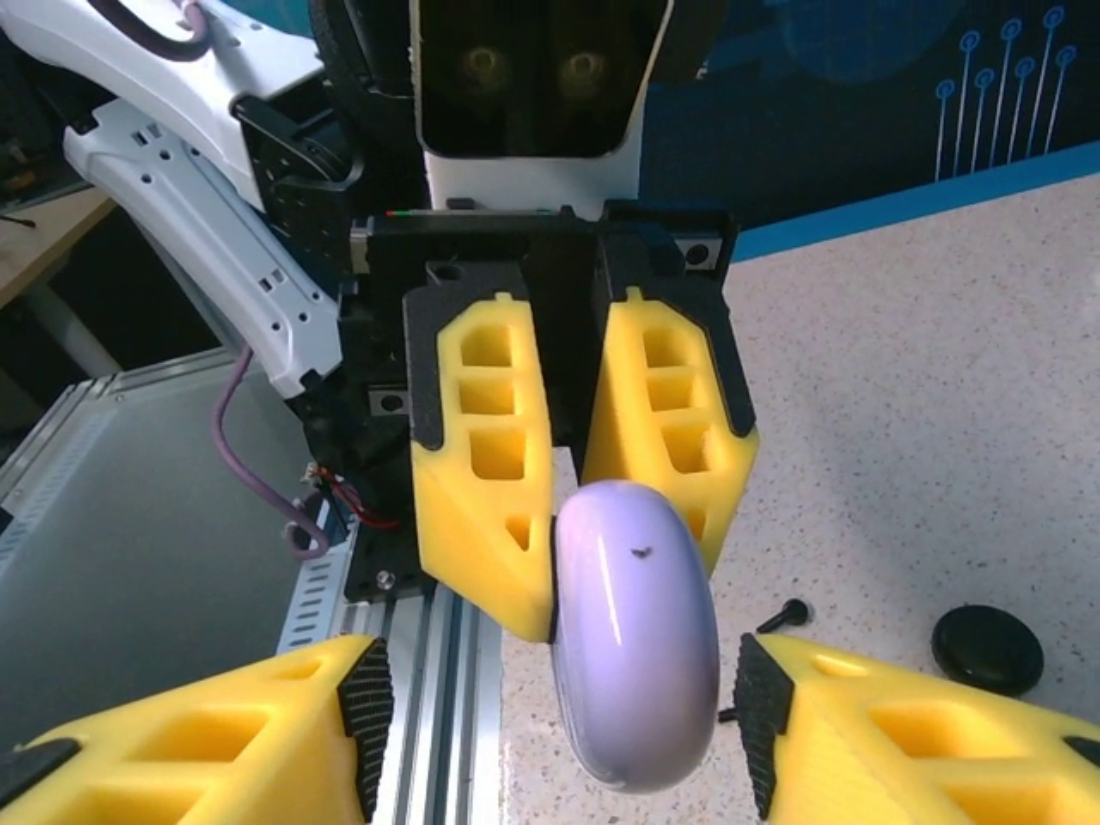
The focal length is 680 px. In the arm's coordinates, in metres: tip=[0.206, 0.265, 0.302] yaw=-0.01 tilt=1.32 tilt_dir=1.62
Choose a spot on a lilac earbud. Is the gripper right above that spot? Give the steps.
Lilac earbud: pixel (636, 640)
Spot straight below the gripper: (562, 669)
Offset right in the picture ≈ 0.011 m
Offset up in the picture ≈ -0.001 m
Picture right, in the arm's axes = (cos(yaw), sin(yaw)) = (cos(-0.01), sin(-0.01)) = (1.000, -0.010)
Picture up, in the arm's axes = (-sin(yaw), cos(yaw)) = (0.010, 1.000)
Move = offset right · picture right + offset up · picture up = 0.011 · (1.000, -0.010) + (-0.001) · (0.010, 1.000) = (0.011, -0.001) m
New position = tip + move = (0.206, 0.265) + (0.011, -0.001) = (0.217, 0.264) m
Distance to move = √(0.011² + (-0.001)²) = 0.011 m
Lined up (within 0.02 m)? 0.011 < 0.02, so yes
